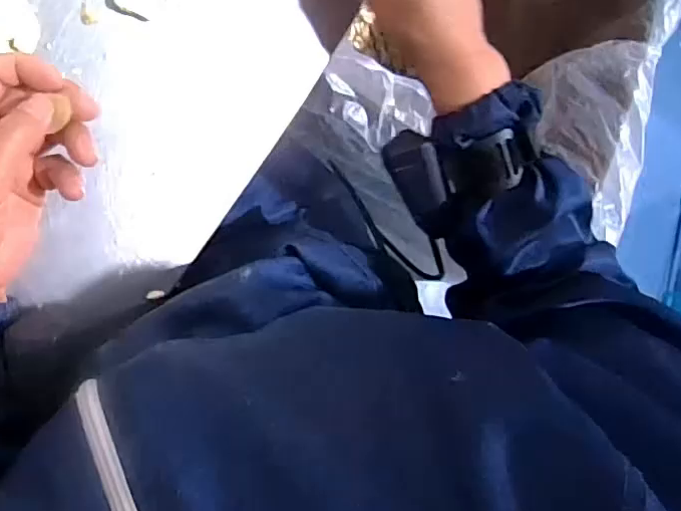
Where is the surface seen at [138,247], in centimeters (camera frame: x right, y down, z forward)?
(-12.5, -0.5, 36.8)

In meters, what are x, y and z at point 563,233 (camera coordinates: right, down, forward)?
(0.152, -0.010, 0.394)

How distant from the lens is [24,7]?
31.3cm

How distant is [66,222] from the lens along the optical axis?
34.9 centimetres

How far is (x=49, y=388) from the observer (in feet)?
1.025

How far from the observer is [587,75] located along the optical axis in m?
0.624

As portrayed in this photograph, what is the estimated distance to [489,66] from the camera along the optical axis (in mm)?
372

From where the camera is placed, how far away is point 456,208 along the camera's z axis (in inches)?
15.93

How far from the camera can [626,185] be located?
0.597 m

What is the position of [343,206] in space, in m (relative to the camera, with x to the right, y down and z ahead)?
(0.003, -0.038, 0.492)

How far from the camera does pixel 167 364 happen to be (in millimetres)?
265

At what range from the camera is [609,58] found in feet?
2.014
